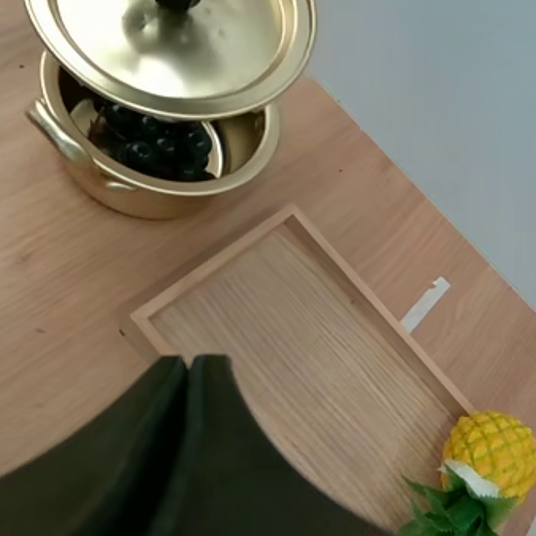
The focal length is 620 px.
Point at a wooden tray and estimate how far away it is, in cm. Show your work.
Pixel: (290, 349)
Edge pixels: (209, 259), (402, 478)
Size in pixels = sqrt((402 - 209)^2 + (478 - 259)^2) = 292 px
True size ≈ 19.4 cm
Distance = focal length * true size / size in pixels = 620 * 19.4 / 292 = 41.2 cm
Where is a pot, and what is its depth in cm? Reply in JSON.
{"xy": [122, 184], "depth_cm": 37.8}
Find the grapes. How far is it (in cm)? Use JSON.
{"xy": [156, 145], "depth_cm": 41.0}
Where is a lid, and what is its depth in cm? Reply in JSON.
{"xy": [227, 29], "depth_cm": 37.2}
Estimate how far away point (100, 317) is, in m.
0.390
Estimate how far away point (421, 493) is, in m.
0.382
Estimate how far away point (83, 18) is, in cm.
33.2
